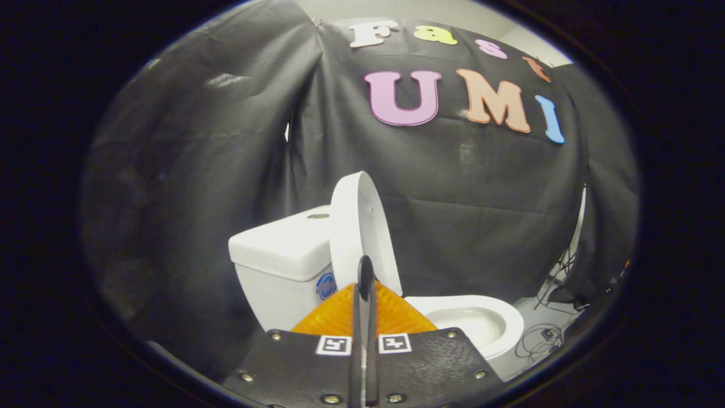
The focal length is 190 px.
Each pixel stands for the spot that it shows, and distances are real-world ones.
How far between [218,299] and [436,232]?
78.2cm

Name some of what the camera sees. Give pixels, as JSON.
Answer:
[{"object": "floor", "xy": [536, 313]}, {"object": "tank", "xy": [278, 251]}]

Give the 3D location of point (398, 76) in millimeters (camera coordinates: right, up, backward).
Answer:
(143, 607, -607)

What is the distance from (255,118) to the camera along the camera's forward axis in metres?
0.434

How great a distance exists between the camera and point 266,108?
0.454 metres

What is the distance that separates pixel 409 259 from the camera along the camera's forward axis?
705mm

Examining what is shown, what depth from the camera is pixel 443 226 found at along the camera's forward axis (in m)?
0.660

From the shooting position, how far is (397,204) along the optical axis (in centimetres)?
69.4

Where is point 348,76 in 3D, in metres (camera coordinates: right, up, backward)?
(-0.065, 0.649, -0.660)

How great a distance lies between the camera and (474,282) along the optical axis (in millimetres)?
643

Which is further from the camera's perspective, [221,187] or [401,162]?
[401,162]

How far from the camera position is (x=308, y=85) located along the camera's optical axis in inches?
24.05

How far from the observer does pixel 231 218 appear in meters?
0.416

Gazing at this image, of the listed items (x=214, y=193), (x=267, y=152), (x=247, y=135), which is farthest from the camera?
(x=267, y=152)

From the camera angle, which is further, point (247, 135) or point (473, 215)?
point (473, 215)

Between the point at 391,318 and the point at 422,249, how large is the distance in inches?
25.64

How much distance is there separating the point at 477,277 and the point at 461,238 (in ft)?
0.726

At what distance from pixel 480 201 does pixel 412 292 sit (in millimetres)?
511
